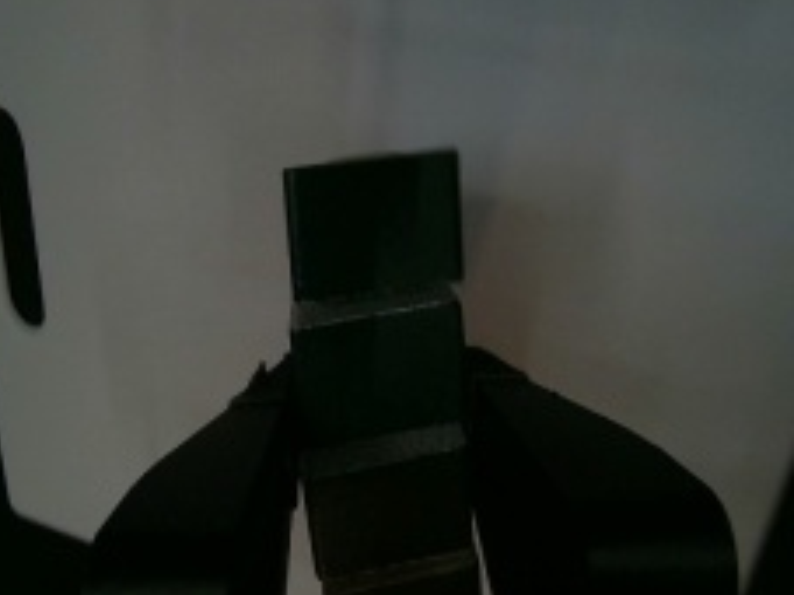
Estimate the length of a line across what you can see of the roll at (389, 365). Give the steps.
True size ≈ 3.4 cm
Endpoints: (296, 378), (459, 357)
Apparent size = √((459 − 296)² + (378 − 357)²) = 164 px
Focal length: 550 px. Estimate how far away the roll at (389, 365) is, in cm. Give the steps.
Distance = focal length × true size / apparent size = 550 × 3.4 / 164 = 11.4 cm
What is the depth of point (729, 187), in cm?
17.1
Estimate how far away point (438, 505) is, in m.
0.115
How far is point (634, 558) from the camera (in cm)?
7.0
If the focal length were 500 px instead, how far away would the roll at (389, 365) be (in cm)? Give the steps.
Distance = focal length × true size / apparent size = 500 × 3.4 / 164 = 10.4 cm
